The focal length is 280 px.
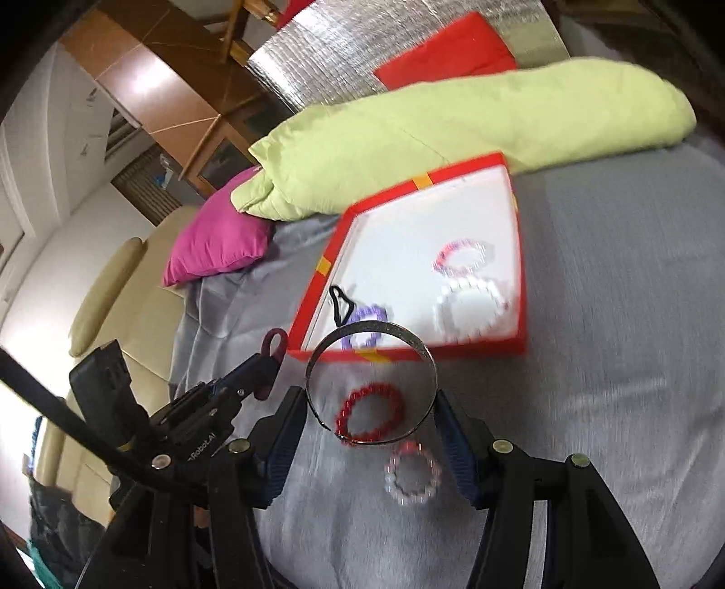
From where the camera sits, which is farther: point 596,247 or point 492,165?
point 492,165

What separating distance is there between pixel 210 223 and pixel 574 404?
0.80 metres

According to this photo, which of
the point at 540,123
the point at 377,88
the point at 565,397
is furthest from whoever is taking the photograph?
the point at 377,88

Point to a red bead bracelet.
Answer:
(372, 410)

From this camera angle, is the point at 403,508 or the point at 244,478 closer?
the point at 244,478

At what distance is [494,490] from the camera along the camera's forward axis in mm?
63

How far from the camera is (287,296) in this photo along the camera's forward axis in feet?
1.54

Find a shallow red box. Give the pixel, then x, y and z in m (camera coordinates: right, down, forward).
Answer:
(338, 229), at (-0.045, -0.140, 0.419)

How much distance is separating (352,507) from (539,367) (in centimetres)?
17.7

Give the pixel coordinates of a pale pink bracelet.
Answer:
(413,474)

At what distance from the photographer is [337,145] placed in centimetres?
36.6

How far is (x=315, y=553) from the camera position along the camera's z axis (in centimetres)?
17.8

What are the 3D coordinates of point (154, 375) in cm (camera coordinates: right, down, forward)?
(-60.8, 16.1, 61.6)

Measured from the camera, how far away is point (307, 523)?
0.654 feet

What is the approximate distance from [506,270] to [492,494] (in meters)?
0.20

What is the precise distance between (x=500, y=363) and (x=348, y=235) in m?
0.32

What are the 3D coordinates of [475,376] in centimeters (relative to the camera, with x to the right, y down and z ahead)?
(8.0, 4.2, 19.2)

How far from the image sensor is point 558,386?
148 mm

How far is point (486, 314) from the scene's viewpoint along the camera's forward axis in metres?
0.21

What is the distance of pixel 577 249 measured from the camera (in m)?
0.19

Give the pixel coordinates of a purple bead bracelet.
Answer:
[369, 313]
